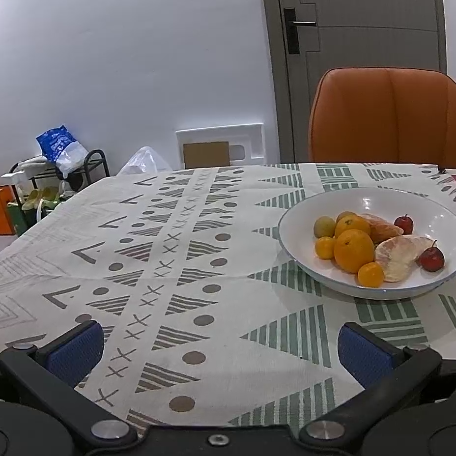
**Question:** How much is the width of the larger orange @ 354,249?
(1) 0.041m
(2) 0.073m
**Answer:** 1

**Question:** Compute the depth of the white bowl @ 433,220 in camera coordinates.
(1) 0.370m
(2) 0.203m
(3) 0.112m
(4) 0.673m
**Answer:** 1

